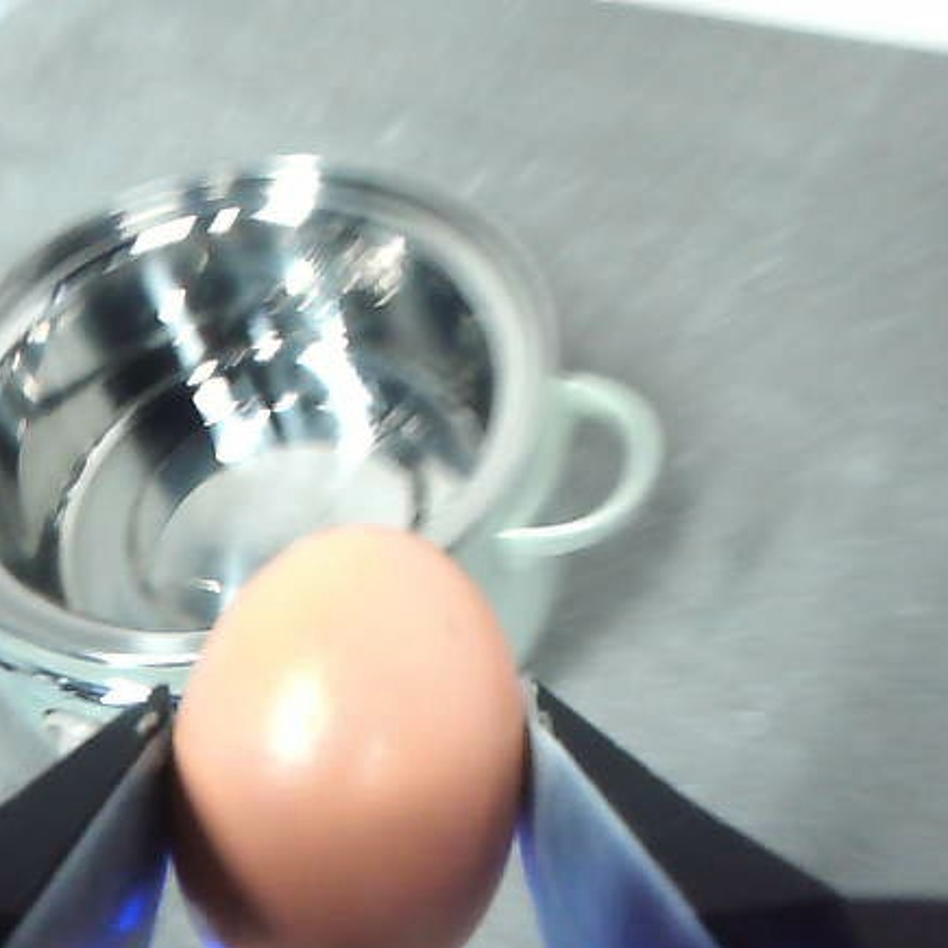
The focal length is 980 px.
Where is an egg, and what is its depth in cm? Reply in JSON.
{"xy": [351, 746], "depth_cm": 9.9}
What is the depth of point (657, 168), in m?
0.58
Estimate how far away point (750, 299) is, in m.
0.51
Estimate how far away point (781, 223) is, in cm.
54.1
